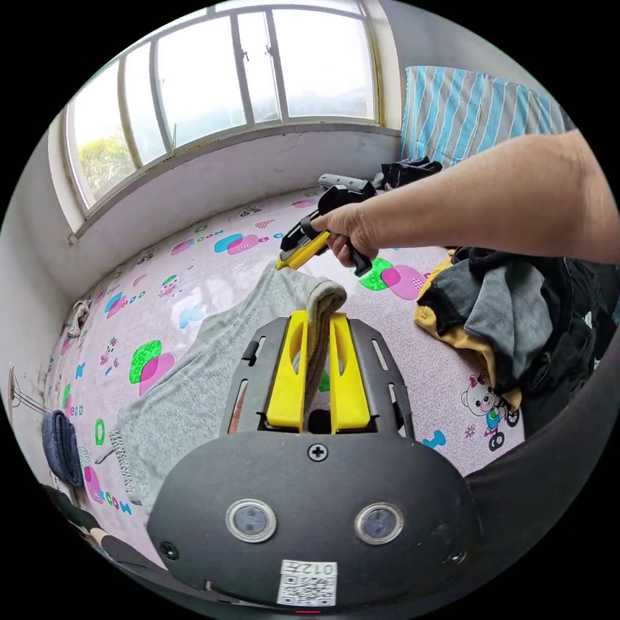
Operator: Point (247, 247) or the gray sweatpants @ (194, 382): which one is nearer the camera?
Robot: gray sweatpants @ (194, 382)
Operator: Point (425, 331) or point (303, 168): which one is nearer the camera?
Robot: point (425, 331)
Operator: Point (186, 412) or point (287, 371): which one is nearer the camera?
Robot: point (287, 371)
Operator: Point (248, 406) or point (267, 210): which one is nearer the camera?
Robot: point (248, 406)
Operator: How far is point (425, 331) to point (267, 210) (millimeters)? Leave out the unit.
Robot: 833
